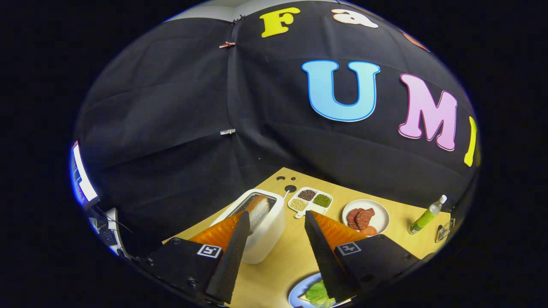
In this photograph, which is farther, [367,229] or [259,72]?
[259,72]

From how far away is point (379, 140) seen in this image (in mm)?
475

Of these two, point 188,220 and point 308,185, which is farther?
point 188,220

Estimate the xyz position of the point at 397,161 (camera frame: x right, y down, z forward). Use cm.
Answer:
(52.5, 1.1, 44.9)

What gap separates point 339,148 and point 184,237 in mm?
786

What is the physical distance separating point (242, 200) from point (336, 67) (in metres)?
0.664

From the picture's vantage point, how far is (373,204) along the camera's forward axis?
0.460 meters

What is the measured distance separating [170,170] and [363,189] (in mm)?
1032

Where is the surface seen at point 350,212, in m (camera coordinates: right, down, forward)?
(0.276, 0.232, 0.448)

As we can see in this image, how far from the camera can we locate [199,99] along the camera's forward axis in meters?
0.603

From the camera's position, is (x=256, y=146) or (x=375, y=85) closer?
(x=375, y=85)

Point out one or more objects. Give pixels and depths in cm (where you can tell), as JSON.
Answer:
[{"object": "leafy greens", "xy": [317, 294]}, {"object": "white toaster", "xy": [265, 239], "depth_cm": 27.5}, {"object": "table", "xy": [291, 257], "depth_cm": 31.8}, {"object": "green bottle", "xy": [426, 216]}, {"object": "bread slice", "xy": [259, 211]}, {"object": "blue plate", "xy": [296, 293]}]

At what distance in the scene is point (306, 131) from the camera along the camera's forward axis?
0.664 meters

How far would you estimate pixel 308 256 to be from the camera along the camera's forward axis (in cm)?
31.6

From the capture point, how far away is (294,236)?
0.396 metres

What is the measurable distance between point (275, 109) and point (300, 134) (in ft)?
0.677

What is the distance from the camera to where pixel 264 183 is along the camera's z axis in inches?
26.99

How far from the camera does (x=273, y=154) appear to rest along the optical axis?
2.838 feet
